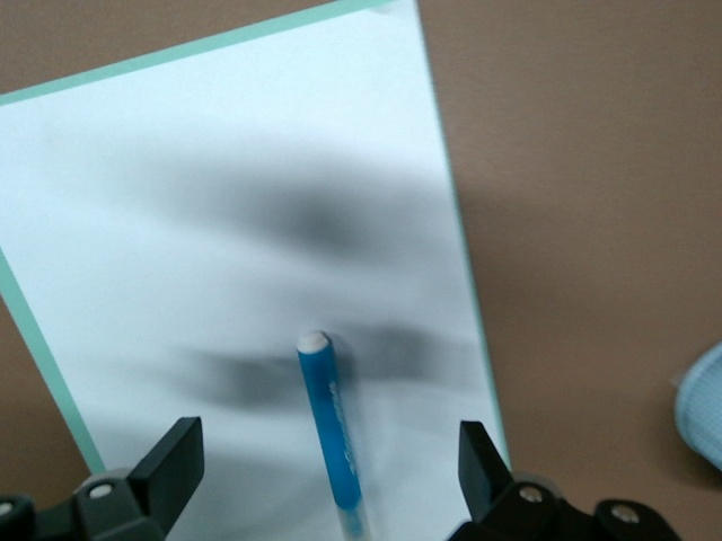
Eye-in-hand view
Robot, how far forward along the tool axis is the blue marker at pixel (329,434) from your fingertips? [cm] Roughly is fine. 5 cm
